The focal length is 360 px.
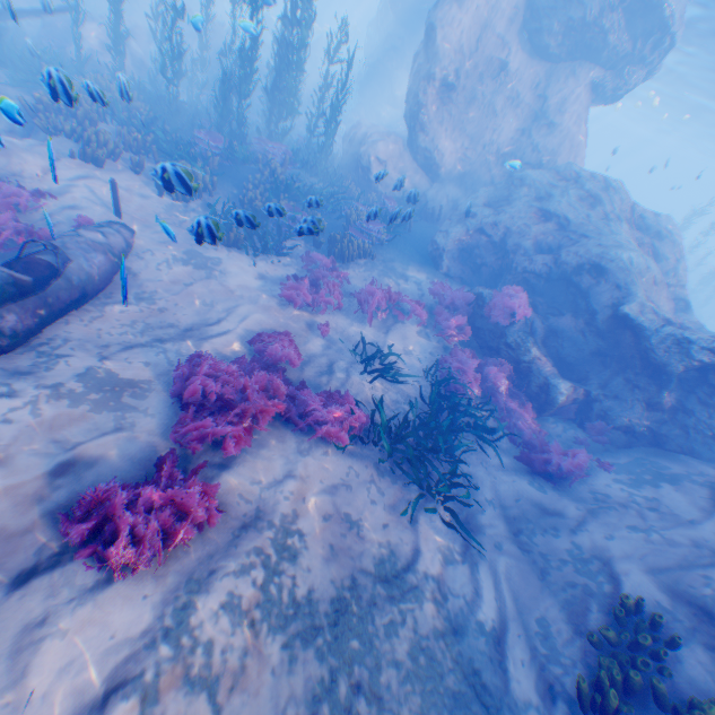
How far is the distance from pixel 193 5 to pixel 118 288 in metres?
37.4

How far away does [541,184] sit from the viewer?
14212mm

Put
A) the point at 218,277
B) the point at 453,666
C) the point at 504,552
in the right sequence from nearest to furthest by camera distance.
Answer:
the point at 453,666 → the point at 504,552 → the point at 218,277

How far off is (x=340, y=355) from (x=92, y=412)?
534cm

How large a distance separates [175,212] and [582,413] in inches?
523

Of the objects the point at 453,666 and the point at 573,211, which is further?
the point at 573,211

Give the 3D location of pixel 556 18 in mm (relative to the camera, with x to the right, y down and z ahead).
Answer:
(8021, -13662, 14572)

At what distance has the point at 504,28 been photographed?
1512 centimetres

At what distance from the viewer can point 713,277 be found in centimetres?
2805

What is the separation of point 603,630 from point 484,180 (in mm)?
17322

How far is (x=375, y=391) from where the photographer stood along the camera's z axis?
28.6 ft

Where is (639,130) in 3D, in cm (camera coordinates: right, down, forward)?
(4615, -3708, 5908)

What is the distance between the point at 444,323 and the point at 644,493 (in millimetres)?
6021

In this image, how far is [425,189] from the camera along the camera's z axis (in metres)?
16.5

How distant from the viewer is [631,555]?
6335 mm

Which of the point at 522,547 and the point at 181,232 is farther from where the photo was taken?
the point at 181,232

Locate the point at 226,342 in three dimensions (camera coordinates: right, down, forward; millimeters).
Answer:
(-2924, -325, 8066)

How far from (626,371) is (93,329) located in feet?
40.5

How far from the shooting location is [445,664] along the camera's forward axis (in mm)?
4835

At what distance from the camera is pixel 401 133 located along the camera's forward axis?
19457 mm

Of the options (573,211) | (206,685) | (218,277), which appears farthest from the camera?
(573,211)

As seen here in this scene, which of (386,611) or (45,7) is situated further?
(45,7)

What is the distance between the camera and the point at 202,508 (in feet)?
14.2
